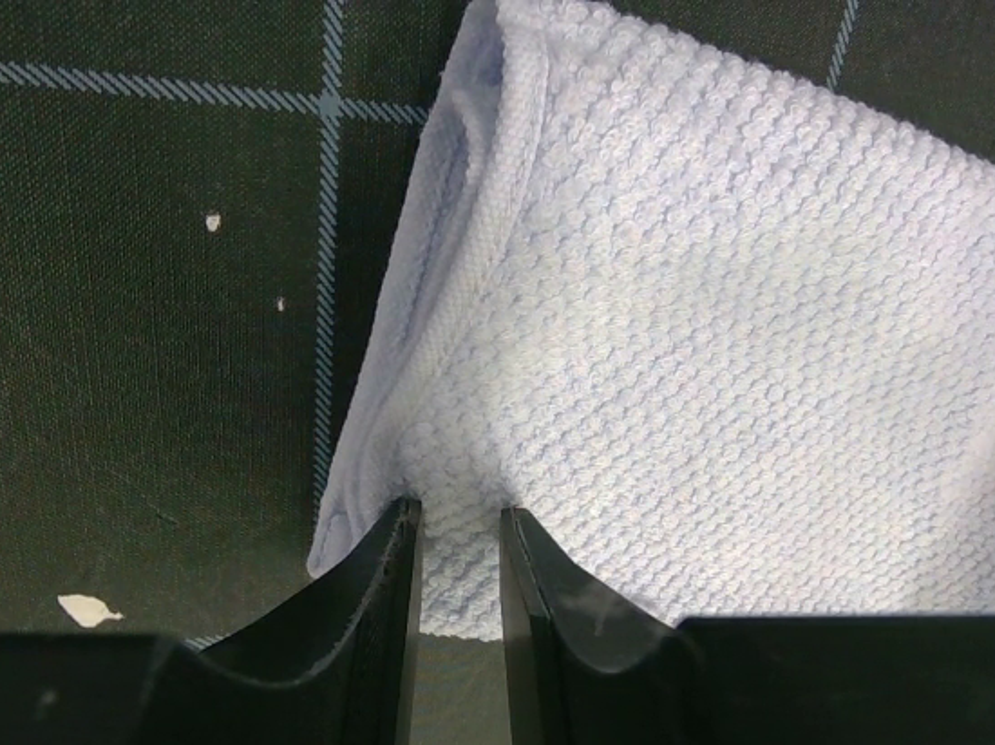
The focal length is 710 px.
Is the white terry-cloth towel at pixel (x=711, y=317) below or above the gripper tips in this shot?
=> Above.
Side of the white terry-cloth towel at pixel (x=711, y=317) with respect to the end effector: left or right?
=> Right.
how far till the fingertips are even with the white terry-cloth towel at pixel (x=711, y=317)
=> 3.6 cm.
